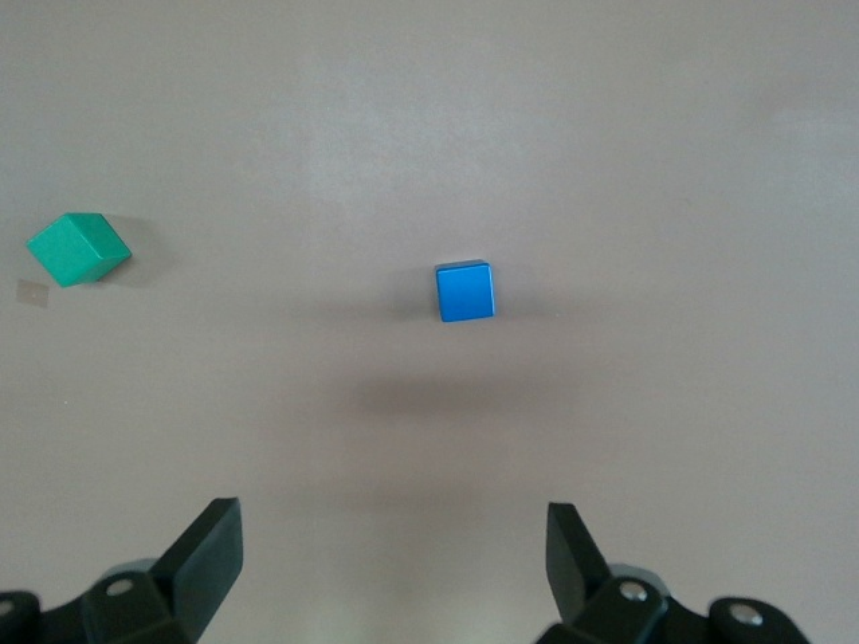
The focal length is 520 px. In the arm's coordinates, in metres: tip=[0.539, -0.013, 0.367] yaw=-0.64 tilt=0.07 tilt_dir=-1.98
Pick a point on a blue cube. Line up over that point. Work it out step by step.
Blue cube: at (466, 298)
Where the gripper would land: (412, 316)
Gap right in the image ≈ 0.050 m
Gap up in the image ≈ 0.025 m
Image right, in the arm's axes = (cos(yaw), sin(yaw)) = (cos(-0.64), sin(-0.64)) = (0.802, -0.597)
Image up, in the arm's axes = (-sin(yaw), cos(yaw)) = (0.597, 0.802)
Move = gap right × image right + gap up × image up = 0.050 × (0.802, -0.597) + 0.025 × (0.597, 0.802) = (0.055, -0.010) m
Target = tip + move = (0.539, -0.013) + (0.055, -0.010) = (0.594, -0.023) m
Length of the move = √(0.055² + (-0.010)²) = 0.056 m
Already lined up (within 0.02 m)? 0.056 ≥ 0.02, so no
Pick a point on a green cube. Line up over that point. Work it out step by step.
Green cube: at (78, 248)
Where the gripper would land: (412, 316)
Gap right in the image ≈ -0.294 m
Gap up in the image ≈ 0.077 m
Image right, in the arm's axes = (cos(yaw), sin(yaw)) = (cos(-0.64), sin(-0.64)) = (0.802, -0.597)
Image up, in the arm's axes = (-sin(yaw), cos(yaw)) = (0.597, 0.802)
Move = gap right × image right + gap up × image up = -0.294 × (0.802, -0.597) + 0.077 × (0.597, 0.802) = (-0.190, 0.237) m
Target = tip + move = (0.539, -0.013) + (-0.190, 0.237) = (0.349, 0.224) m
Length of the move = √((-0.190)² + 0.237²) = 0.304 m
Already lined up (within 0.02 m)? 0.304 ≥ 0.02, so no
